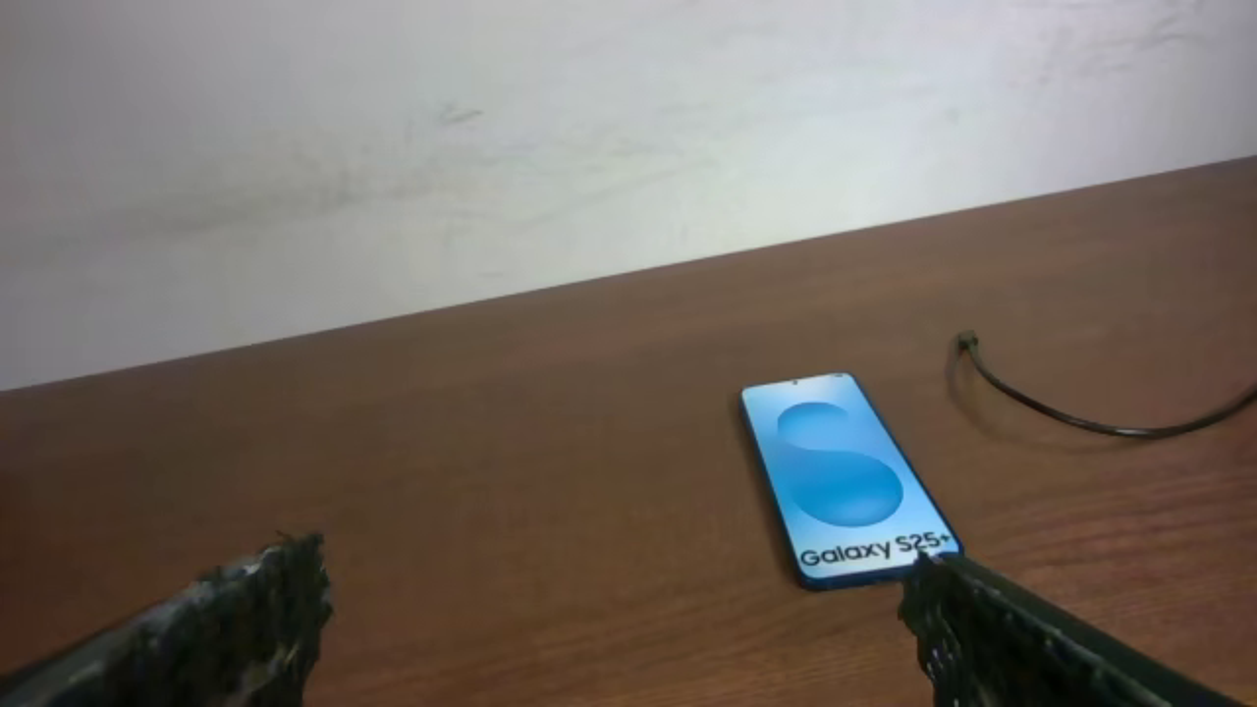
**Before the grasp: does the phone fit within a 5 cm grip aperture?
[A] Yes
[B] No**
B

